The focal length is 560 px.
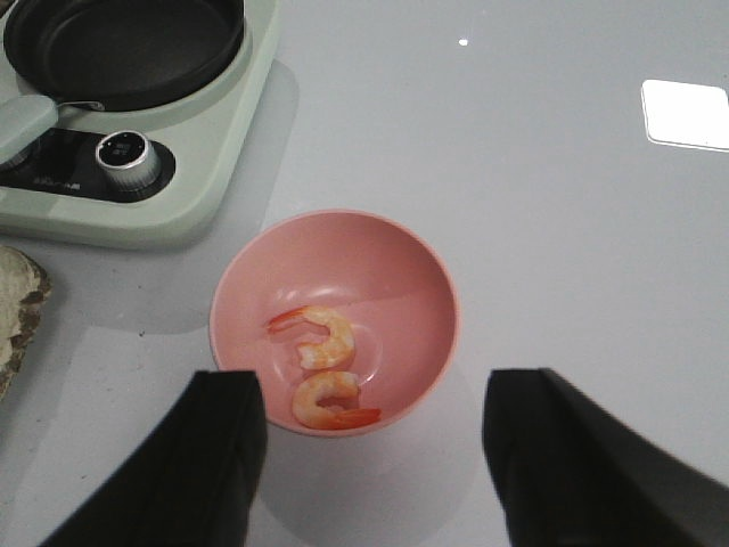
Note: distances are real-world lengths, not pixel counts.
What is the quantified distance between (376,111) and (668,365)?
0.929ft

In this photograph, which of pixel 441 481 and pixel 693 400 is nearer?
pixel 441 481

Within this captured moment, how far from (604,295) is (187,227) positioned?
0.897 feet

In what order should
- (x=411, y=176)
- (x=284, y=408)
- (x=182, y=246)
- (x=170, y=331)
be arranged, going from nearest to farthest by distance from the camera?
(x=284, y=408) → (x=170, y=331) → (x=182, y=246) → (x=411, y=176)

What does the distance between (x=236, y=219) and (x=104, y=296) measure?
102 millimetres

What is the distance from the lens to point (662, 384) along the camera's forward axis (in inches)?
13.51

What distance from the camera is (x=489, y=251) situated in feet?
1.291

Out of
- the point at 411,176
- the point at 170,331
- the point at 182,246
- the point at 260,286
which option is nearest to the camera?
the point at 260,286

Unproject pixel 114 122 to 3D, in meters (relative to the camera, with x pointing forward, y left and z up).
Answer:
(0.373, 0.163, 0.091)

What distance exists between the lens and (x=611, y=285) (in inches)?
14.93

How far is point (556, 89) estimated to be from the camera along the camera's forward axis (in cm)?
47.9

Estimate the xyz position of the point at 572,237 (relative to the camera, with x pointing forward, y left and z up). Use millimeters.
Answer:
(400, -150, 16)

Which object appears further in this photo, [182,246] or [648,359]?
[182,246]

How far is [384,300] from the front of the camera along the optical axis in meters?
0.352

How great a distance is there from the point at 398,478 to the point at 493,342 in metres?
0.103

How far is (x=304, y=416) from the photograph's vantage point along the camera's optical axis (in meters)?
0.304

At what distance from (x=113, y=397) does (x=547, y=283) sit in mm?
285

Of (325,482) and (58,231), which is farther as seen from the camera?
(58,231)

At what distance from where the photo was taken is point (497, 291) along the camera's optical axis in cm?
37.7

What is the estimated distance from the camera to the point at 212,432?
91 millimetres

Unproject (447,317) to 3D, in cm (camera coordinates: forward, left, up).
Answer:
(31.1, -4.8, -3.2)

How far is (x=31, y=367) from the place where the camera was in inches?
13.67

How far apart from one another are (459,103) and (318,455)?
30.5 cm
